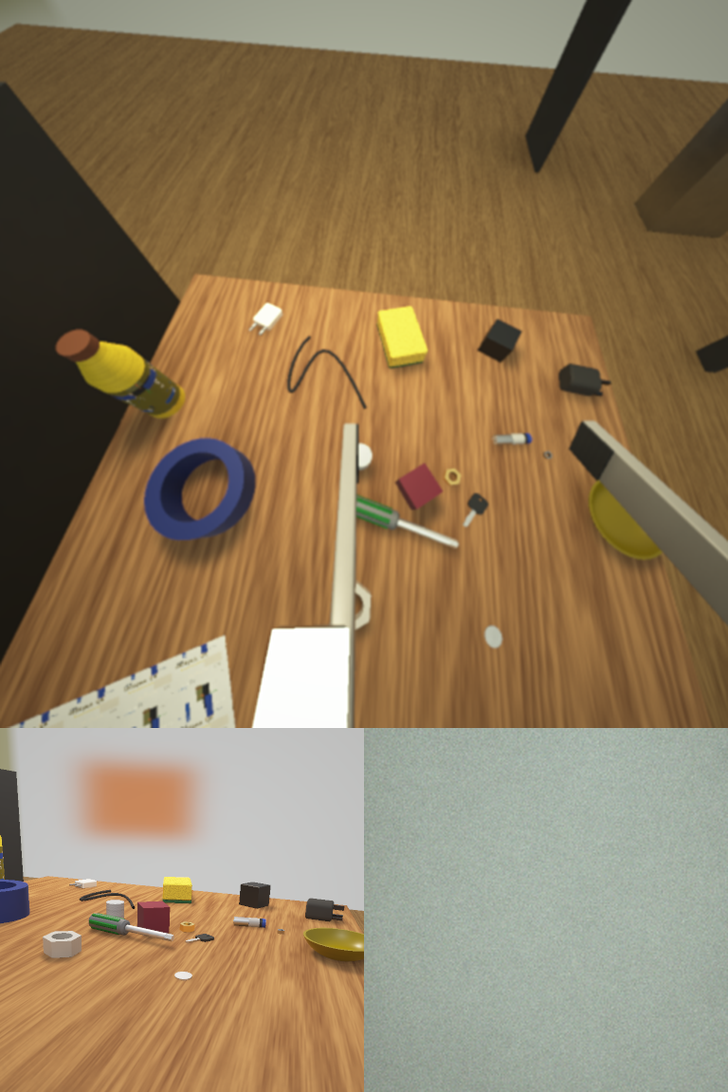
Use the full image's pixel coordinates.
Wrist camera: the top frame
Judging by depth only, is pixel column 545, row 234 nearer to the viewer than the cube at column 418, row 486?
No.

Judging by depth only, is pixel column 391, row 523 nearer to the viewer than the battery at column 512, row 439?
Yes.

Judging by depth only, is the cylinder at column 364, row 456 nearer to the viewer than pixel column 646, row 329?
Yes.

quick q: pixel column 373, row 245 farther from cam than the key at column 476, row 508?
Yes.

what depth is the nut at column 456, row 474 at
The depth is 38.7 centimetres.

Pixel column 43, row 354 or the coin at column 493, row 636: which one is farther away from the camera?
Pixel column 43, row 354.

